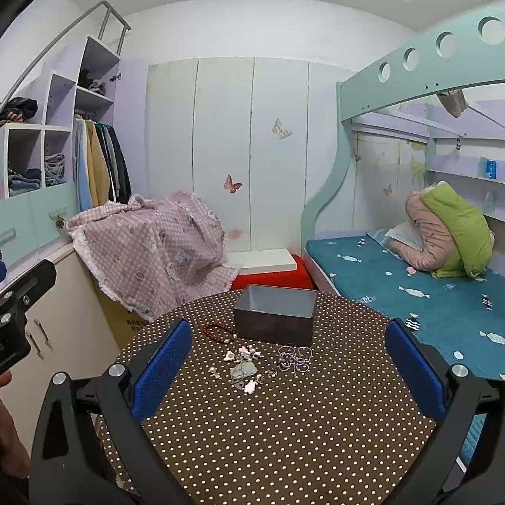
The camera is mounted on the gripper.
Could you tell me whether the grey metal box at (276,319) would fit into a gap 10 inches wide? yes
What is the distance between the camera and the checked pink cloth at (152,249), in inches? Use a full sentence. The camera sees the checked pink cloth at (152,249) at a depth of 33.6 inches.
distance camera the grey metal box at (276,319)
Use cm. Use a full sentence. The grey metal box at (276,319) sits 39.1 centimeters from the camera.
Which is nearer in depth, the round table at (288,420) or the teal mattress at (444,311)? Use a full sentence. The nearer to the camera, of the round table at (288,420) and the teal mattress at (444,311), is the round table.
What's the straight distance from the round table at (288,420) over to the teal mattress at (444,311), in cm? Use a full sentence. A straight line from the round table at (288,420) to the teal mattress at (444,311) would be 95.6 centimeters long.
